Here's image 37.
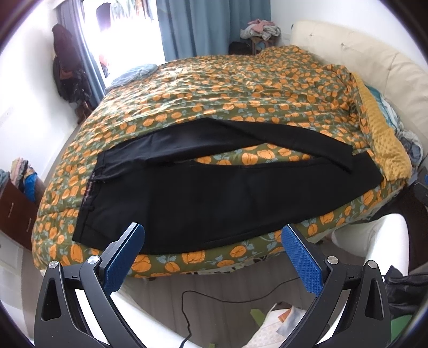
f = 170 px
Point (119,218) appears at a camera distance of 32.0 cm.
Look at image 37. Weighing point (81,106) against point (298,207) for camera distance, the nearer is point (298,207).
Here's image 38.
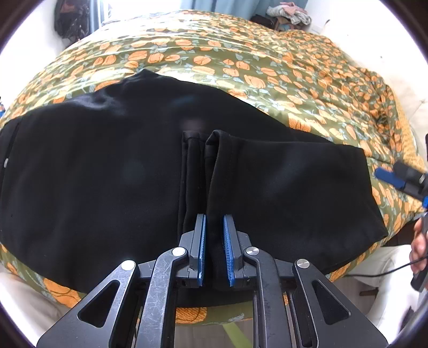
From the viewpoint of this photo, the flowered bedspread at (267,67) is 33.3 cm away.
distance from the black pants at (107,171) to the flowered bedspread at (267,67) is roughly 41.6 cm
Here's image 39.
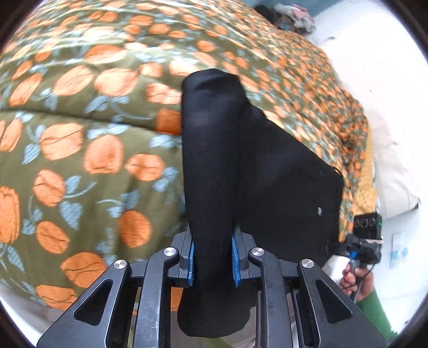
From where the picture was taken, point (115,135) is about 12.7 cm away.
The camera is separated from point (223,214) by 9.7 cm.
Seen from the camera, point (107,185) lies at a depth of 11.1 cm.
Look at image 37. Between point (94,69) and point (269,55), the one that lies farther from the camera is point (94,69).
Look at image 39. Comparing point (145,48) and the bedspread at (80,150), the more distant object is point (145,48).
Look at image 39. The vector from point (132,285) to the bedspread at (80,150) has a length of 11.3 cm.
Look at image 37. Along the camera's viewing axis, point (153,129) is 54.9 cm out.
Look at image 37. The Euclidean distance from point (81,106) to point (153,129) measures 233.8 cm.
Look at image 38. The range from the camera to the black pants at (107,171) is 12.1 cm.
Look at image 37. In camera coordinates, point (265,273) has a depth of 63.6 cm.
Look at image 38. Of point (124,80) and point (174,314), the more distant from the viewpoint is point (124,80).
